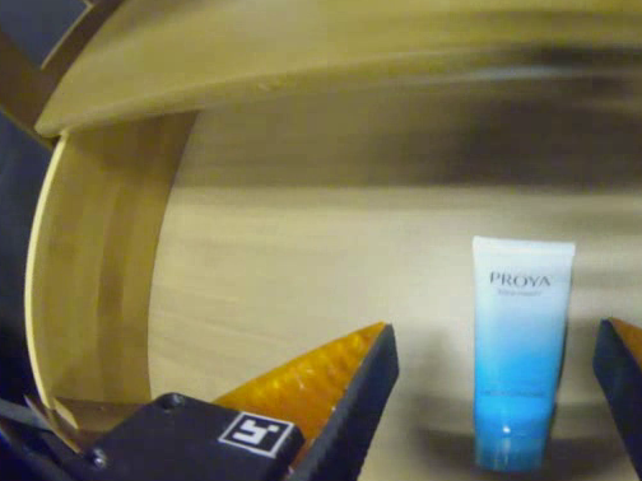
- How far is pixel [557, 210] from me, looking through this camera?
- 16.7 cm
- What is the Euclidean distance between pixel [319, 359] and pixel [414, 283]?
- 7.8 cm
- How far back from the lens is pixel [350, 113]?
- 24.4 cm
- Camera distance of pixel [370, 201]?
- 21.6 cm
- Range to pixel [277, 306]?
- 21.9 cm
